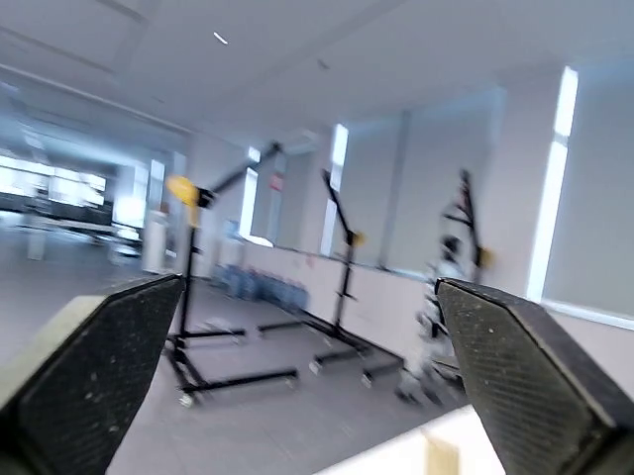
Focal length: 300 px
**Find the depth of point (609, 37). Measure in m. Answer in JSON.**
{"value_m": 1.80}

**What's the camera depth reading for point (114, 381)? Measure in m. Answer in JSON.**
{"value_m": 0.06}

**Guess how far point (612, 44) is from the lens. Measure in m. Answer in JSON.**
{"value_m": 1.84}

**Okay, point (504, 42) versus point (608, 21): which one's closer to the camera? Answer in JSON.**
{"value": "point (608, 21)"}

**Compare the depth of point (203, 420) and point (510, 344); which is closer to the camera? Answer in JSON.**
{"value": "point (510, 344)"}

